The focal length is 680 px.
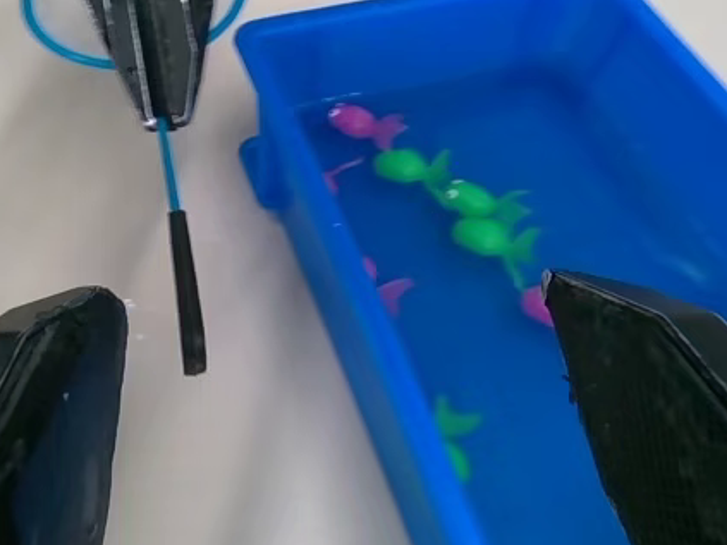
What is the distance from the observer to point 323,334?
0.869 ft

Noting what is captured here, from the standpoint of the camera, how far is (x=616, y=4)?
11.95 inches

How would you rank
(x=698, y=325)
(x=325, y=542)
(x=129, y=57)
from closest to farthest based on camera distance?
(x=698, y=325), (x=129, y=57), (x=325, y=542)

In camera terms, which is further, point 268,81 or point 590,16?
point 590,16

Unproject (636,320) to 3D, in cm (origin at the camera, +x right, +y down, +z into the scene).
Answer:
(3.1, 0.5, 7.9)

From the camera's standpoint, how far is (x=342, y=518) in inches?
9.31

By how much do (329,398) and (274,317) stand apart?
40 millimetres

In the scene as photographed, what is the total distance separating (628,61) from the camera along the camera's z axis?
0.308 m

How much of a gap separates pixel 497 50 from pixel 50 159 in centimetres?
21.7

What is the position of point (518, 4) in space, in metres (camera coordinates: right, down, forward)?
(0.069, -0.120, 0.303)

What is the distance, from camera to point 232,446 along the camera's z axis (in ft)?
0.810

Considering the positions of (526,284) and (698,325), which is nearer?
(698,325)

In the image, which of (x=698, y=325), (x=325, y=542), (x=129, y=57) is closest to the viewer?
(x=698, y=325)

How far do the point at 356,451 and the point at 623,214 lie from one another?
0.532ft

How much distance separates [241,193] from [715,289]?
0.662 ft

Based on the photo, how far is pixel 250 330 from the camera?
0.267 m

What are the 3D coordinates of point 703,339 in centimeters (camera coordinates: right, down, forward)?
(3.5, 0.7, 7.3)

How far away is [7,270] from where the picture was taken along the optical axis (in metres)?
0.267

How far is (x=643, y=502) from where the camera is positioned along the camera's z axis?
0.261 ft

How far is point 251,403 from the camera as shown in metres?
0.255

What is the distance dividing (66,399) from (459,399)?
0.204 meters

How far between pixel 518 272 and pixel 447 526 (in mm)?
130

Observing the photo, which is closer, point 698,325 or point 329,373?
point 698,325
